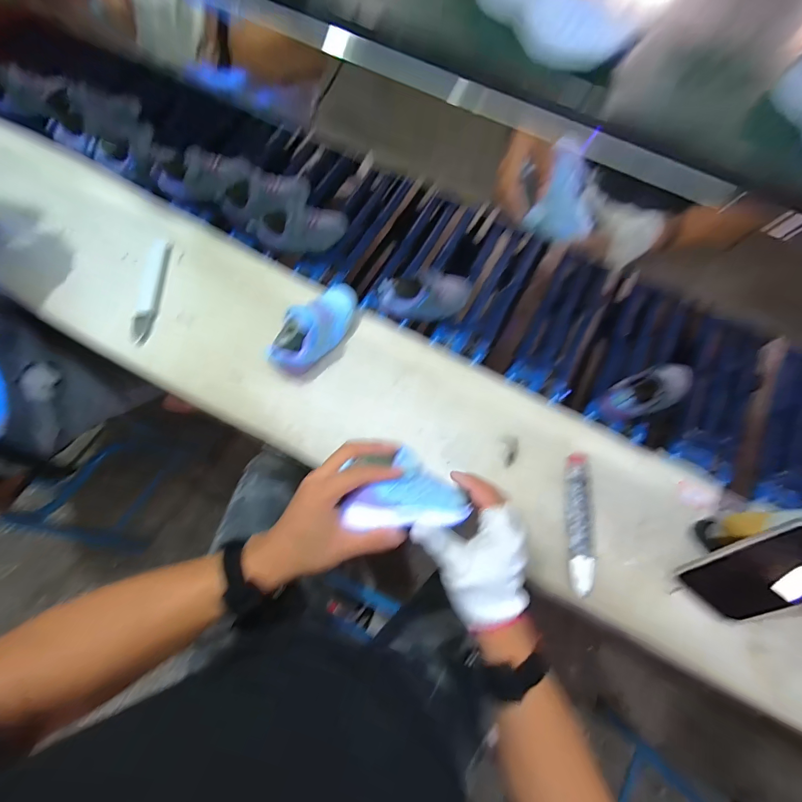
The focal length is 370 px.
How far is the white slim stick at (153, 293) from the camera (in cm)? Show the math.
Opposite edges: (164, 241), (137, 346)
Actual size across the view ~ 16.2 cm
Size in the image = sqrt((164 - 137)**2 + (346 - 241)**2) = 108 px
Distance = focal length * actual size / size in the image = 370 * 16.2 / 108 = 55.5 cm
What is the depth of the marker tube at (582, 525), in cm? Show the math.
Opposite edges: (576, 453), (582, 597)
Actual size across the view ~ 18.4 cm
Size in the image = sqrt((582 - 576)**2 + (597 - 453)**2) = 144 px
Distance = focal length * actual size / size in the image = 370 * 18.4 / 144 = 47.3 cm
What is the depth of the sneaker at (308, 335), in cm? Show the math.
Opposite edges: (272, 365), (353, 290)
Actual size across the view ~ 15.5 cm
Size in the image = sqrt((353 - 272)**2 + (365 - 290)**2) = 110 px
Distance = focal length * actual size / size in the image = 370 * 15.5 / 110 = 52.1 cm
